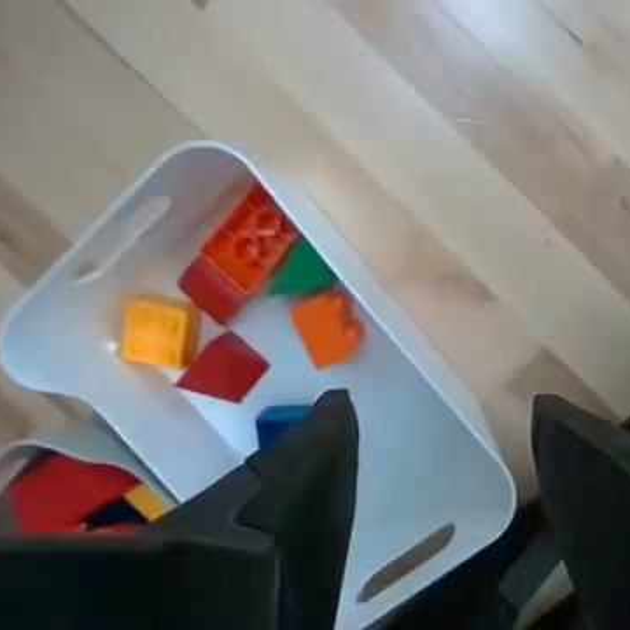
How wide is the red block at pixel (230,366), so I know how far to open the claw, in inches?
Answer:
About 1.2 in, judging by the image.
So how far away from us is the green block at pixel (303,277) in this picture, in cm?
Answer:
Maybe 26.8 cm.
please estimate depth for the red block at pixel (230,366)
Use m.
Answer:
I'd say 0.301 m.
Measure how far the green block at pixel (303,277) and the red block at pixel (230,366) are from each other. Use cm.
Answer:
Estimated: 7.1 cm.
